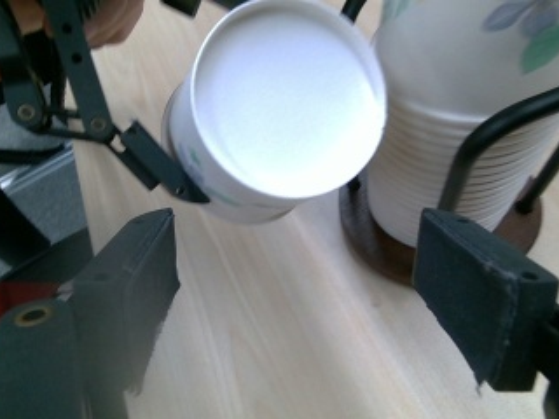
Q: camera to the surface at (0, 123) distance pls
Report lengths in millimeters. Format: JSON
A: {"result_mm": 1318}
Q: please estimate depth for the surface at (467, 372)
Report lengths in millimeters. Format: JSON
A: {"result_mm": 185}
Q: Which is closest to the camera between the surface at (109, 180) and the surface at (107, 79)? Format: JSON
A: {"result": "surface at (109, 180)"}
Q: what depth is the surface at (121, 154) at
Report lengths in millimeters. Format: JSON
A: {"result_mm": 137}
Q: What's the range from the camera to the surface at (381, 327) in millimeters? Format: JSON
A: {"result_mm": 203}
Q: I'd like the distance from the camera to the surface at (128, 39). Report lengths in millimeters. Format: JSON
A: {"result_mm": 381}
